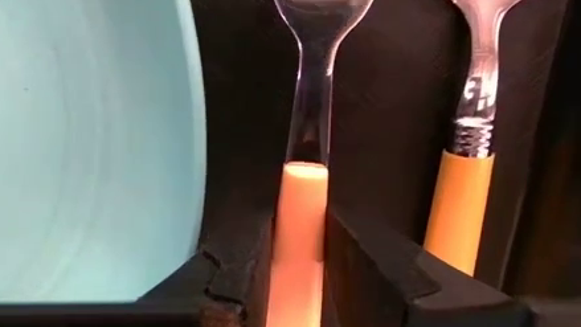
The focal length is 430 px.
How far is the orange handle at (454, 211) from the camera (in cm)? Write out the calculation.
Physical size ≈ 1.4 cm
Opposite edges: (432, 207), (483, 216)
Size in pixels = sqrt((483 - 432)^2 + (216 - 207)^2) = 52 px
Distance from the camera = focal length * physical size / size in pixels = 430 * 1.4 / 52 = 11.6 cm
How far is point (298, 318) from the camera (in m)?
0.102
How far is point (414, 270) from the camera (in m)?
0.067
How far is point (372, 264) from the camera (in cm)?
7.0
